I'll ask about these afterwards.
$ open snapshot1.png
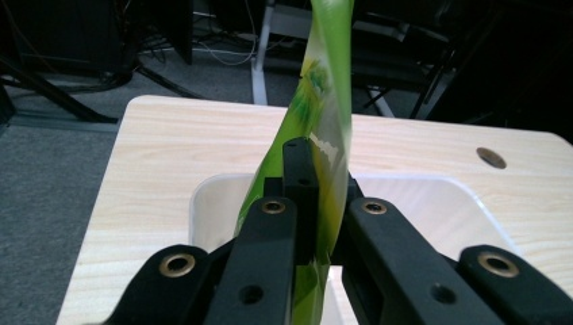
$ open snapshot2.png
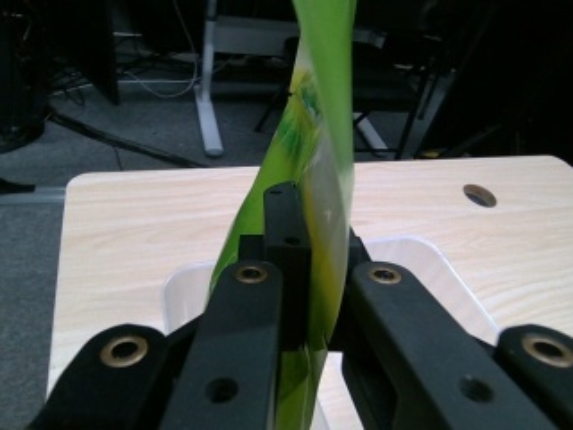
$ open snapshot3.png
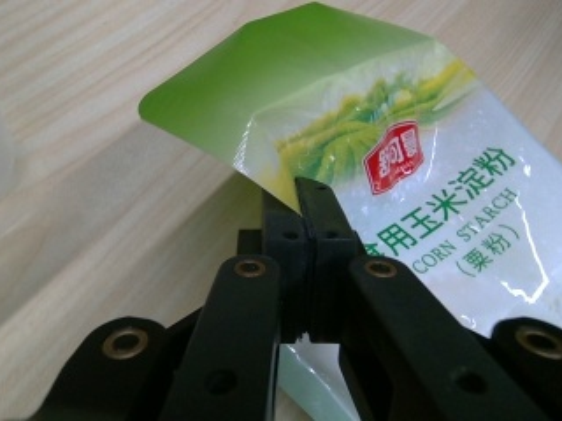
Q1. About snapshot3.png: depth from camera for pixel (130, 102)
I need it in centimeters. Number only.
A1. 14.7

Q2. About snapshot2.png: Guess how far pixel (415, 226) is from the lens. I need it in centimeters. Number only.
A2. 49.6

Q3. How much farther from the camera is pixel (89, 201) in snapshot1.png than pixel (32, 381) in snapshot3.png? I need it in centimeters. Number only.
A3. 81.3

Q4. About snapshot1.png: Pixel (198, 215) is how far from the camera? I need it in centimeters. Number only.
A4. 19.3

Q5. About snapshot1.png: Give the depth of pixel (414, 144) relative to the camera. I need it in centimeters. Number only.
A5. 44.9

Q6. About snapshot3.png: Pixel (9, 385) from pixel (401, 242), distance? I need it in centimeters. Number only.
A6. 13.5

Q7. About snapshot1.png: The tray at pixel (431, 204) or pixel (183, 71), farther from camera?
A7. pixel (183, 71)

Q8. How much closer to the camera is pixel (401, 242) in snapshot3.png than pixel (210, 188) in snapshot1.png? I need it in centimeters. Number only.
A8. 5.8

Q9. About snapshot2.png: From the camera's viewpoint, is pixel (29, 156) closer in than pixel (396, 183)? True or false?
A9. false

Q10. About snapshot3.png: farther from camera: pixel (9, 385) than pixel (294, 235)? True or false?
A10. true

